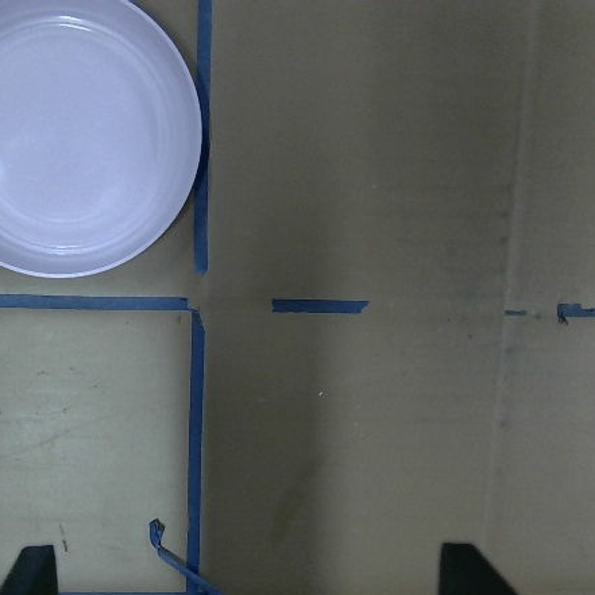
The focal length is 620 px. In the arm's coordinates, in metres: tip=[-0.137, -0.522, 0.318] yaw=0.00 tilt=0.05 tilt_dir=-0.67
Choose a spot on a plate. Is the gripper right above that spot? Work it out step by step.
Plate: pixel (57, 128)
Going straight down, the gripper lands at: (204, 344)
Offset right in the image ≈ -0.103 m
Offset up in the image ≈ 0.161 m
Image right, in the arm's axes = (cos(yaw), sin(yaw)) = (cos(0.00), sin(0.00)) = (1.000, 0.000)
Image up, in the arm's axes = (-sin(yaw), cos(yaw)) = (0.000, 1.000)
Move = offset right × image right + offset up × image up = -0.103 × (1.000, 0.000) + 0.161 × (0.000, 1.000) = (-0.103, 0.161) m
Target = tip + move = (-0.137, -0.522) + (-0.103, 0.161) = (-0.240, -0.361) m
Distance to move = √((-0.103)² + 0.161²) = 0.191 m
Lined up (within 0.02 m)? 0.191 ≥ 0.02, so no
